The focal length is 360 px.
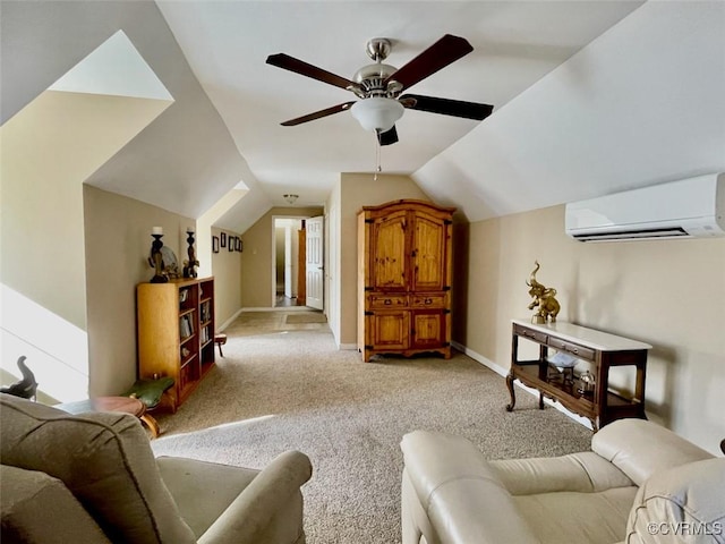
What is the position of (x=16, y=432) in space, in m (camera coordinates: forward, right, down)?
(0.67, -0.65, 0.30)

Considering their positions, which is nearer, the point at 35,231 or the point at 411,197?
the point at 35,231

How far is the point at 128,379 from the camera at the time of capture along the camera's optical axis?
2.92 metres

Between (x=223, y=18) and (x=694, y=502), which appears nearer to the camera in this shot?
(x=694, y=502)

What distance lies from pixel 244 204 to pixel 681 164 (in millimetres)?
5449

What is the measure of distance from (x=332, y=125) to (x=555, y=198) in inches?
79.2

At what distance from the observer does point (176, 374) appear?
3.07 meters

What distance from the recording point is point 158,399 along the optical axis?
268 centimetres

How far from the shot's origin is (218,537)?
0.90 metres

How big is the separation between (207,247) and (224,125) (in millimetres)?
2933

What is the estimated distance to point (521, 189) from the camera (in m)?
3.31

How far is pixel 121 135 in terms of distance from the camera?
2.25 metres

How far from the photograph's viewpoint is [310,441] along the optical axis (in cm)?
249

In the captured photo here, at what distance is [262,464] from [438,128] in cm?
288

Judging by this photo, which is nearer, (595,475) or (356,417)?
(595,475)

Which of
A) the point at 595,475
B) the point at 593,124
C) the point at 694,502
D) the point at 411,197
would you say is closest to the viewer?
the point at 694,502

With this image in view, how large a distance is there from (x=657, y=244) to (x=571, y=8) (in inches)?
60.6

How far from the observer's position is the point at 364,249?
434 cm

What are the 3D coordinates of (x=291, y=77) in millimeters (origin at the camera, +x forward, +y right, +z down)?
(2213, -438, -1202)

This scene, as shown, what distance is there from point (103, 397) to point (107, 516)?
2270 millimetres

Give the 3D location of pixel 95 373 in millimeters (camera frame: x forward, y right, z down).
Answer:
(2463, -1837, 698)

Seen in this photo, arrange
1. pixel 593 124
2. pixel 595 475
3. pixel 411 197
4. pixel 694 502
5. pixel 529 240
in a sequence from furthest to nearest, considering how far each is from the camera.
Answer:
1. pixel 411 197
2. pixel 529 240
3. pixel 593 124
4. pixel 595 475
5. pixel 694 502

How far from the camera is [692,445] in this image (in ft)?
4.25
